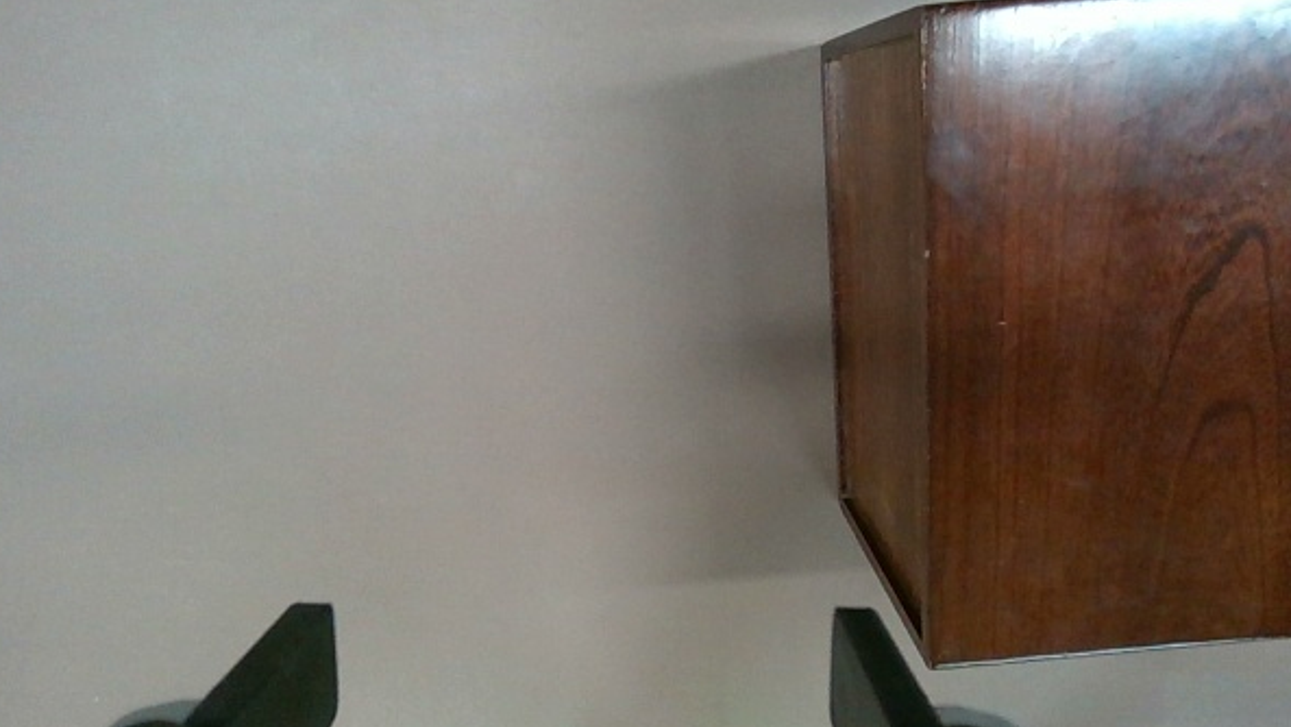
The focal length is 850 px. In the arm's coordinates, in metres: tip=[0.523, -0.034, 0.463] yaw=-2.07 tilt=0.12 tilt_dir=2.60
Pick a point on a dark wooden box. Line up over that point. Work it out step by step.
Dark wooden box: pixel (1076, 181)
Spot straight below the gripper: (625, 285)
Offset right in the picture ~ 0.221 m
Offset up in the picture ~ 0.079 m
Picture right, in the arm's axes = (cos(yaw), sin(yaw)) = (cos(-2.07), sin(-2.07)) = (-0.479, -0.878)
Picture up, in the arm's axes = (-sin(yaw), cos(yaw)) = (0.878, -0.479)
Move = offset right * picture right + offset up * picture up = 0.221 * (-0.479, -0.878) + 0.079 * (0.878, -0.479) = (-0.036, -0.232) m
New position = tip + move = (0.523, -0.034) + (-0.036, -0.232) = (0.487, -0.266) m
Distance to move = sqrt((-0.036)**2 + (-0.232)**2) = 0.235 m
Lined up before moving (within 0.02 m)? 0.235 >= 0.02, so no
